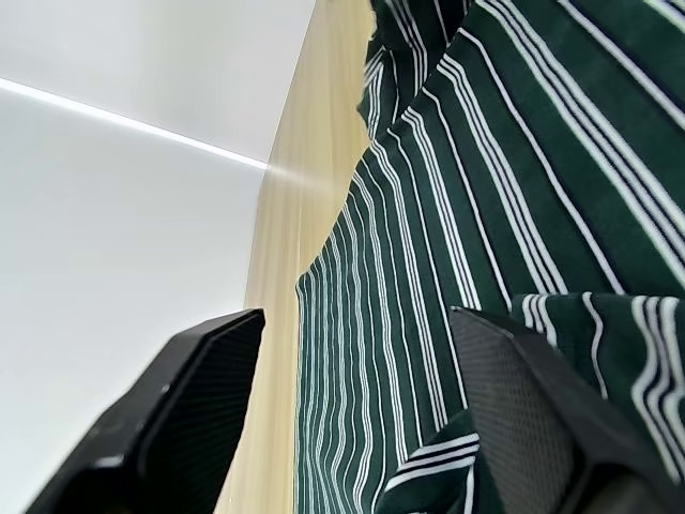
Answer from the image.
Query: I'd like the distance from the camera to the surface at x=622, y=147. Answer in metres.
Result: 0.106
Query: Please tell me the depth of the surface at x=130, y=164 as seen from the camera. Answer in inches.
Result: 31.4
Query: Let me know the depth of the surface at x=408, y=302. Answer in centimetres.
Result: 19.6
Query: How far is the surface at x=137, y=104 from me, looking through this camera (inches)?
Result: 32.1
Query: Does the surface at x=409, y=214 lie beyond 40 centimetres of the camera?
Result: no
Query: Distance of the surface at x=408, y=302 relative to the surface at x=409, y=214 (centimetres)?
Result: 5.7
